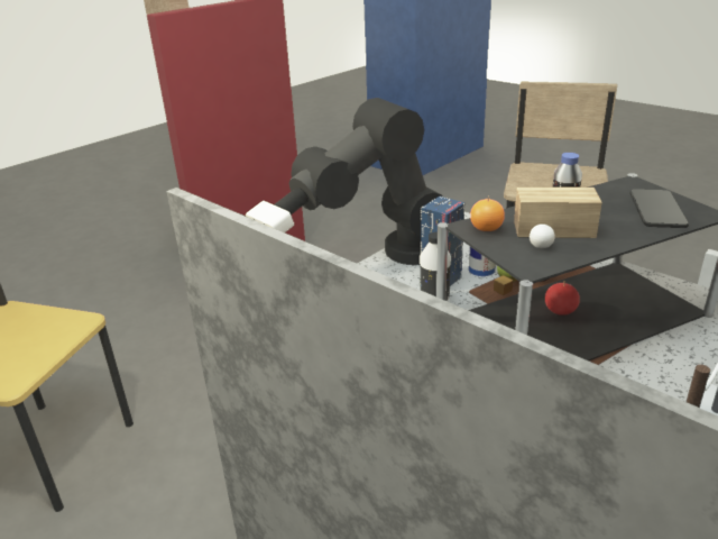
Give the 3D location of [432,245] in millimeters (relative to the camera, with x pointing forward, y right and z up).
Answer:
(1314, 149, 49)

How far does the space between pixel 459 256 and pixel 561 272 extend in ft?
1.312

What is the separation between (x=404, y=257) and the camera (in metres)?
1.526

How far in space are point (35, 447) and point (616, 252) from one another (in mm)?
1662

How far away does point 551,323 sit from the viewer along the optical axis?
129.5 centimetres

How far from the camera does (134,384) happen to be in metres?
2.519

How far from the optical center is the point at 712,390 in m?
1.092

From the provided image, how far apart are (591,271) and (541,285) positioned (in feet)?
0.440

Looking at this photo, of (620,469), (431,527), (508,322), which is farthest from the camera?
(508,322)

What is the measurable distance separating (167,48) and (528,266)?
1.972 m

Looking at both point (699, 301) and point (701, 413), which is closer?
point (701, 413)

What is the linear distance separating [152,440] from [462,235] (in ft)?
5.082

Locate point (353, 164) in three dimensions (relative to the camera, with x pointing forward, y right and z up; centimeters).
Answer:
(139.0, -1.1, 22.5)

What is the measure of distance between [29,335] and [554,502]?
5.879ft

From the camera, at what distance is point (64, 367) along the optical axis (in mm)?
2630

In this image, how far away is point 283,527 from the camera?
1340 mm

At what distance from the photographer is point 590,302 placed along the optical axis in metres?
1.356

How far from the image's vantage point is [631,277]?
143.5cm

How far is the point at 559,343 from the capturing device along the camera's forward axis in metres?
1.240

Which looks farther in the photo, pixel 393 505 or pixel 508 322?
pixel 508 322

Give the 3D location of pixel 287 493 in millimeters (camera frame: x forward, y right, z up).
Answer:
(1259, -139, -436)

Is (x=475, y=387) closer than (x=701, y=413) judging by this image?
No

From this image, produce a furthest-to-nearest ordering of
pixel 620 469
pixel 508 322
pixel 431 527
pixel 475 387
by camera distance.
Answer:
pixel 508 322 → pixel 431 527 → pixel 475 387 → pixel 620 469
